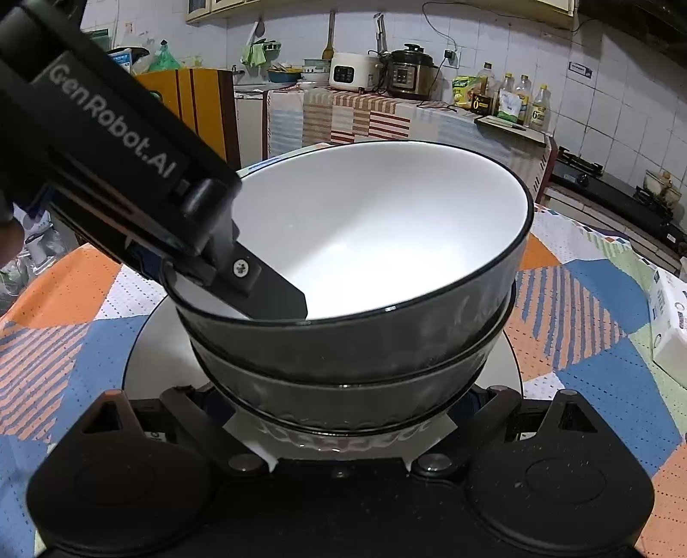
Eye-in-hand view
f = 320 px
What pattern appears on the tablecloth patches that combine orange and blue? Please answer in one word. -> Striped
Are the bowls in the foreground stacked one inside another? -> Yes, the bowls are stacked one inside another.
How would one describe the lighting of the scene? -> Bright and clear
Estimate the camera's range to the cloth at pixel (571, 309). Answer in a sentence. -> Its depth is about 253 millimeters.
